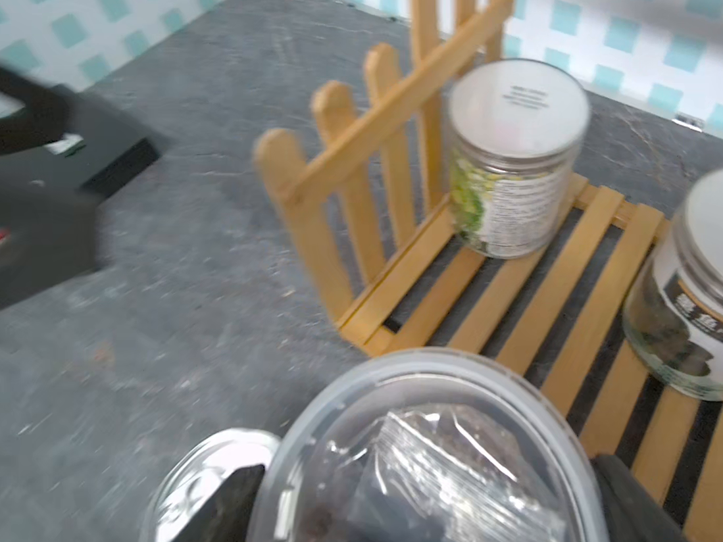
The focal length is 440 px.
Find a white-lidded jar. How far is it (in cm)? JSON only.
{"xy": [517, 102], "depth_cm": 27.1}
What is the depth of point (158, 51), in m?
0.547
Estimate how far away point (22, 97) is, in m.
0.157
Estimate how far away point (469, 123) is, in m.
0.263
